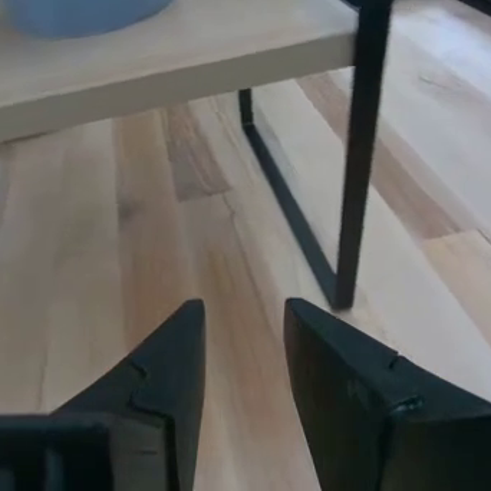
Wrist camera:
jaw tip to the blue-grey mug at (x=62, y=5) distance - 5.4 inches
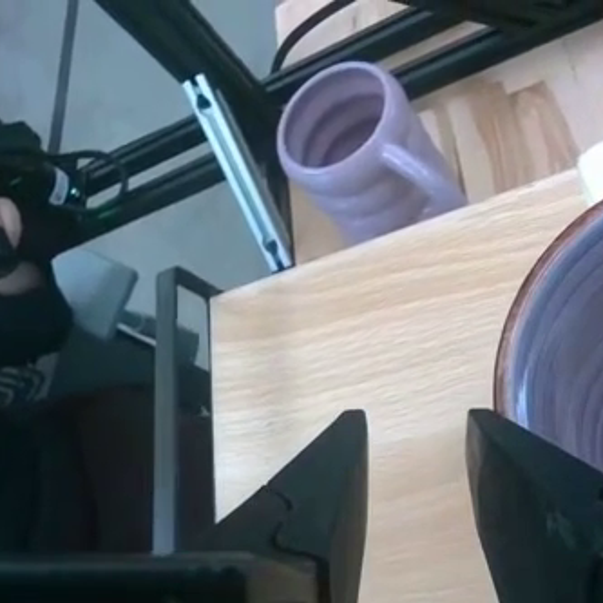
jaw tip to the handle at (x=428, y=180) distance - 9.5 inches
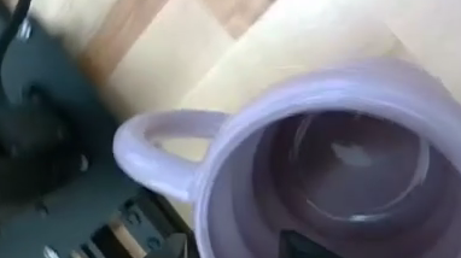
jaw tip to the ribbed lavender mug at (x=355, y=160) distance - 3.9 inches
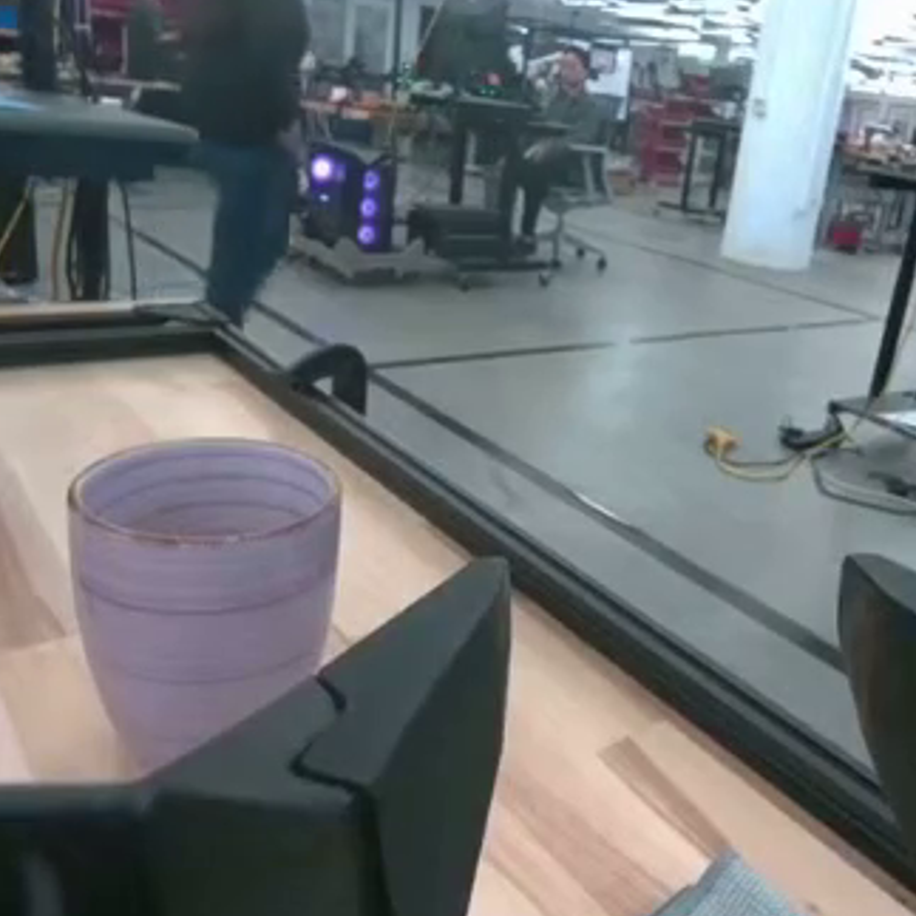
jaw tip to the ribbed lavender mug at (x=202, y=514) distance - 11.2 inches
